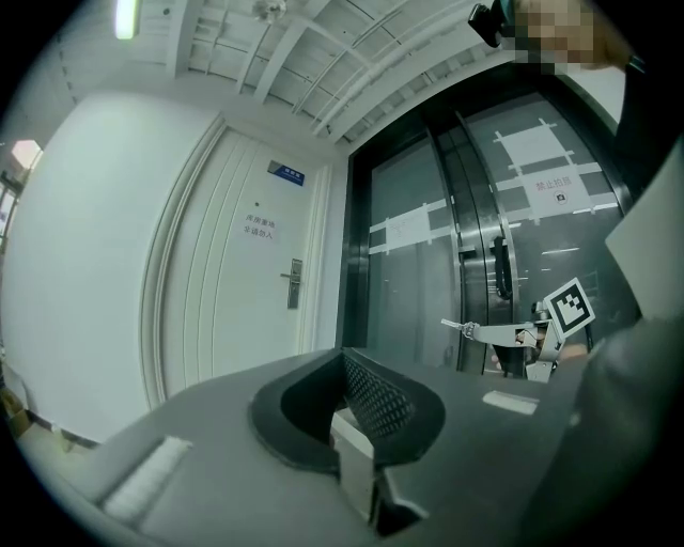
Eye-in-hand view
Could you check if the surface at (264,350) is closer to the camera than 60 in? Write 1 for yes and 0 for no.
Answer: 1
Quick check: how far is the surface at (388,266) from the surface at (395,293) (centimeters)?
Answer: 18.2 cm
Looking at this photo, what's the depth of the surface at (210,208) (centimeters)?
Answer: 73.5 cm
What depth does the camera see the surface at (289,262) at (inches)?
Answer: 39.6 in
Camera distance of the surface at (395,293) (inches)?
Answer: 36.6 in
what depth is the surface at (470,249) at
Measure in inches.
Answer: 23.4 in
